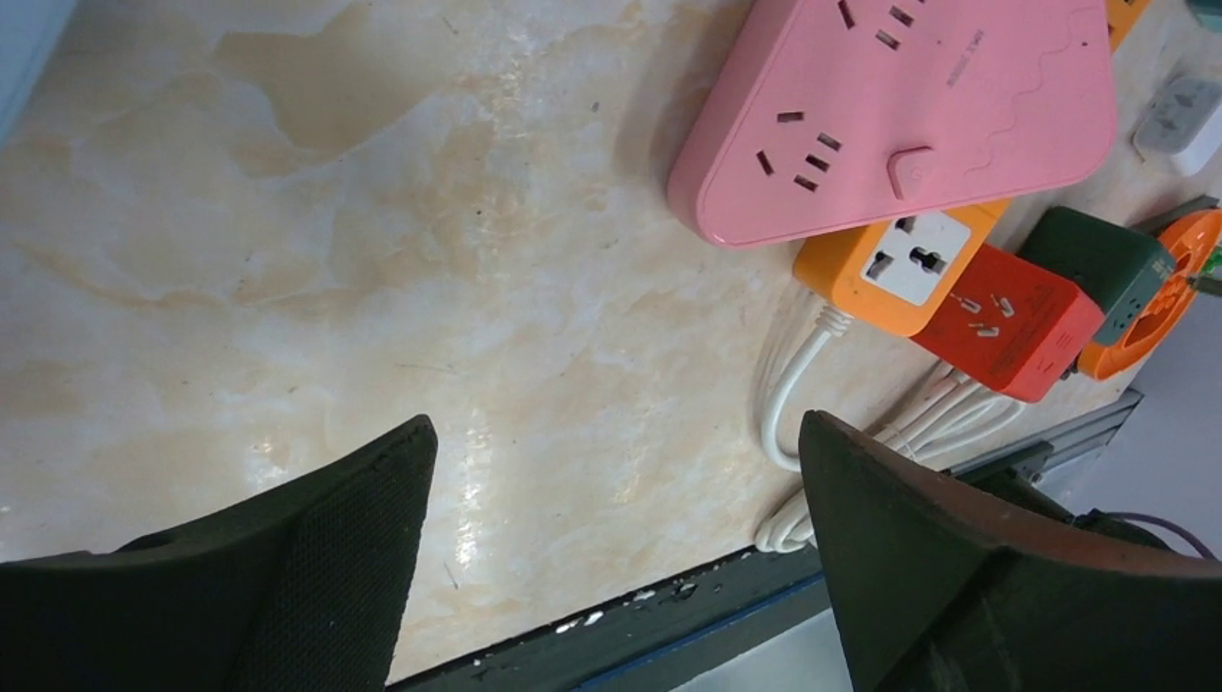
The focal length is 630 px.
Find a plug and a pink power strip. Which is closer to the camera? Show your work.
Plug: pixel (1012, 327), depth ≈ 29.6 cm
Pink power strip: pixel (897, 108), depth ≈ 17.5 cm
Compare the depths: 17.5 < 29.6
Closer: pink power strip
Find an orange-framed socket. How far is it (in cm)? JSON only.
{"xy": [1189, 238], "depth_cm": 43.1}
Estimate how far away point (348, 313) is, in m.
0.169
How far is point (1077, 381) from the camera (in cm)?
54.7
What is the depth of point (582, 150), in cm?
17.9
